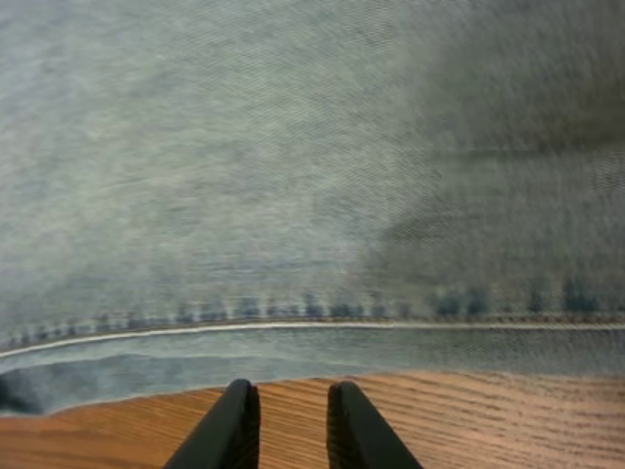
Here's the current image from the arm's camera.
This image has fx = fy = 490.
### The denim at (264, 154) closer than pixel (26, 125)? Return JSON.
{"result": true}

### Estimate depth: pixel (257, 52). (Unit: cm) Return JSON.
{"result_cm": 15.2}

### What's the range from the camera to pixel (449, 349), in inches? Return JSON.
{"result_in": 6.4}

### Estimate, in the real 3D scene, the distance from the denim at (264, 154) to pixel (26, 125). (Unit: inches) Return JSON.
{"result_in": 4.7}

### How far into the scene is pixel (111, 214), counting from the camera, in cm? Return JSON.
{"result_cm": 20.6}

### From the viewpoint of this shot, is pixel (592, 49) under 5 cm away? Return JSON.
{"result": false}

